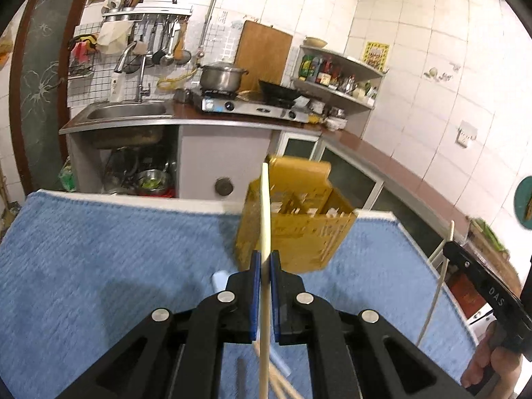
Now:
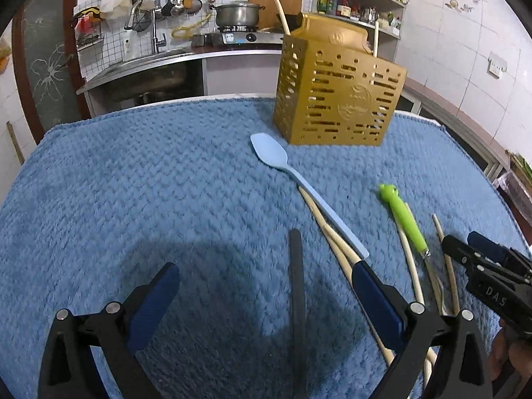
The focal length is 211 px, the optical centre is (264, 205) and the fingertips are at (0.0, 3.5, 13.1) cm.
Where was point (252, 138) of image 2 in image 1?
[213, 278]
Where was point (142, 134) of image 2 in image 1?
[123, 245]
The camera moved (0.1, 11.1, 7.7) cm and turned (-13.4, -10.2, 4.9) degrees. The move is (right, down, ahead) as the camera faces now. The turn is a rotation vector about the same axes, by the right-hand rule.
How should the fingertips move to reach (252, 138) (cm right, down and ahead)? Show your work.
Match in image 1: (213, 278)
Lens distortion: too large to triangulate
Estimated depth ≈ 22.7 cm
Right of the camera ≈ -1.3 cm
Down from the camera ≈ -7.5 cm
From the fingertips = (right, down, depth) - fingertips = (-1.3, -7.5, 22.7) - (0.0, 3.5, 13.1) = (-1.3, -11.0, 9.6) cm
Between the fingers? no
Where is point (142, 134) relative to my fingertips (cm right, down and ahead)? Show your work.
Match in image 1: (123, 245)
Lens distortion: too large to triangulate
Estimated depth ≈ 24.7 cm
Right of the camera ≈ -17.1 cm
Down from the camera ≈ -9.9 cm
From the fingertips = (right, down, depth) - fingertips = (-17.1, -9.9, 24.7) - (0.0, 3.5, 13.1) = (-17.1, -13.4, 11.6) cm
Between the fingers? no
